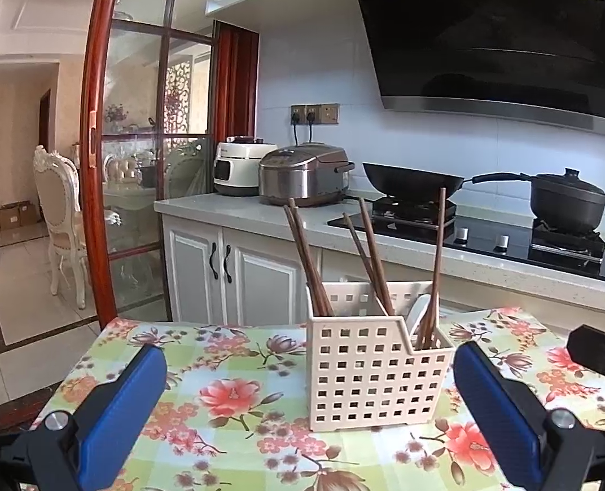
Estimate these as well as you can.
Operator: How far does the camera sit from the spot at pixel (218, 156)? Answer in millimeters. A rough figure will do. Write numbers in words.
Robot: One thousand four hundred thirty-five millimetres.
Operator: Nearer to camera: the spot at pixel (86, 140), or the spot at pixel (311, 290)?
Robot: The spot at pixel (311, 290).
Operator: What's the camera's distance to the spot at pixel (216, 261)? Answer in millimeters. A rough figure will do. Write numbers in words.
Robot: One thousand one hundred fifty-six millimetres.
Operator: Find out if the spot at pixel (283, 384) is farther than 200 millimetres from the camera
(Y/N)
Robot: Y.
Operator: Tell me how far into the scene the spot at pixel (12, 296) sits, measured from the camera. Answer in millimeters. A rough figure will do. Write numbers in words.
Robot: Two thousand sixty-four millimetres.
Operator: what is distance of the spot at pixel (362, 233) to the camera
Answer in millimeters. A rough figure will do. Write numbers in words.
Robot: Eight hundred forty-four millimetres.
